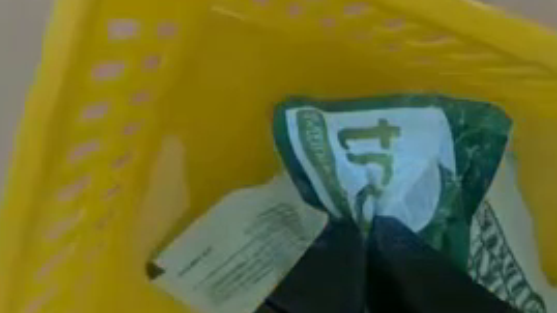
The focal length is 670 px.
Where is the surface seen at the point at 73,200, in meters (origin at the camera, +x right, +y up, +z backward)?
(-0.035, -0.007, -0.116)

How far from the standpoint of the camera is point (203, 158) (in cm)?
15.0

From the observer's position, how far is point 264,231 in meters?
0.139

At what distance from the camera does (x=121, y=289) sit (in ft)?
0.509

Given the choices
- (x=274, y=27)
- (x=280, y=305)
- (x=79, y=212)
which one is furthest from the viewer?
(x=274, y=27)

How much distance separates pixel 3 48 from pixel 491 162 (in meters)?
0.104

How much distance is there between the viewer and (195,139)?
0.149 m

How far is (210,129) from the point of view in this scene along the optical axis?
0.149 m

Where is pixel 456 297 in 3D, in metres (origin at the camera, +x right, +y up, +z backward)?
(0.020, -0.016, -0.076)

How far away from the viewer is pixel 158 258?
150 millimetres

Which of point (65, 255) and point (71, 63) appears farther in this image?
point (65, 255)

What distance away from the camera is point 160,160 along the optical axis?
0.149 meters

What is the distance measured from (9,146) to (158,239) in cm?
3.9

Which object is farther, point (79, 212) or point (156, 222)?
point (156, 222)

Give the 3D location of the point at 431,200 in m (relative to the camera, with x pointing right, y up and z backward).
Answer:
(0.025, -0.007, -0.112)

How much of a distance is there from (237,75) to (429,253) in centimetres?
7.0

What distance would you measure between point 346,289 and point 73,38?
0.162ft

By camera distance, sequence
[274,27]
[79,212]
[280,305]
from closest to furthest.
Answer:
1. [280,305]
2. [79,212]
3. [274,27]

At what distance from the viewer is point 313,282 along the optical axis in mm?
80

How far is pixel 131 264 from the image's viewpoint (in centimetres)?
15.4

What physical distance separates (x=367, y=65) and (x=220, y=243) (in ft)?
0.164

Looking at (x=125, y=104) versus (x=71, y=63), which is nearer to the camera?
(x=71, y=63)

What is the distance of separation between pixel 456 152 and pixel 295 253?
0.132 feet
